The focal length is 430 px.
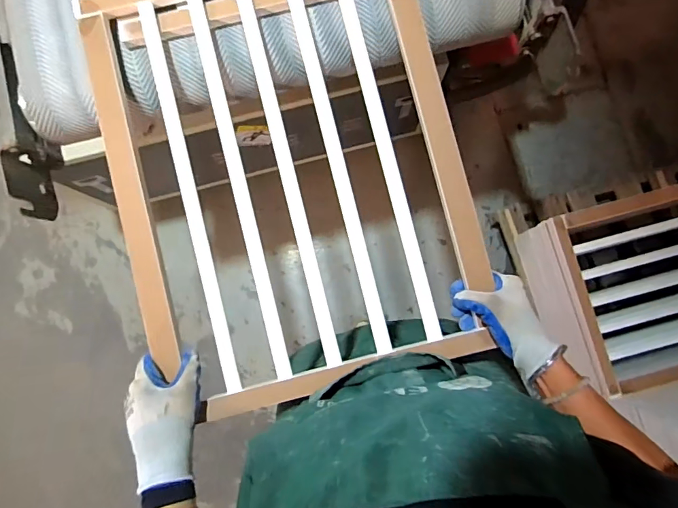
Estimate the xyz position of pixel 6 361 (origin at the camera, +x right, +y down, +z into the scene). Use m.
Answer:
(-1.258, 0.410, 1.675)

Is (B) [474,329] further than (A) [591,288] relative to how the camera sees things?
No

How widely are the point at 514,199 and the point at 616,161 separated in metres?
0.392

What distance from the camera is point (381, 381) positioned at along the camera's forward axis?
1.783 feet

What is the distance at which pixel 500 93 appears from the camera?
1.564 m

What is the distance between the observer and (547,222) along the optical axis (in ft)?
3.986

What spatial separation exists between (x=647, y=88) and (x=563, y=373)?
1903 mm

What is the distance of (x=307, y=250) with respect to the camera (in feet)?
1.963

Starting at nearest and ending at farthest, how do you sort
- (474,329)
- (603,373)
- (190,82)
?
(474,329), (190,82), (603,373)

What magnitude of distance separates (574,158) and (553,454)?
152.0cm

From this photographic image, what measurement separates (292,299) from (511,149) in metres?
1.328

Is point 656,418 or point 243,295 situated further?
point 656,418

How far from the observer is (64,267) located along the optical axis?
1.646 meters

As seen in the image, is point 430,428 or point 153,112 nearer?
point 430,428

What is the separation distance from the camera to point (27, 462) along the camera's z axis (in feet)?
5.509

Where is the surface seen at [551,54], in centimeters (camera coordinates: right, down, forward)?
(35.5, -33.3, 71.9)

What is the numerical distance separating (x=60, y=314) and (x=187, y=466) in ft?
4.440

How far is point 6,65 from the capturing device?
26.15 inches

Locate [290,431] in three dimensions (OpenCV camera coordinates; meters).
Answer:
(-0.040, 0.149, 0.364)

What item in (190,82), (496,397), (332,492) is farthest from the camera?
(190,82)

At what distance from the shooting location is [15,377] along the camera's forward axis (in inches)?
66.30

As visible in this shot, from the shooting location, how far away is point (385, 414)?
1.126 feet

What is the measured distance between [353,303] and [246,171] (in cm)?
23.6
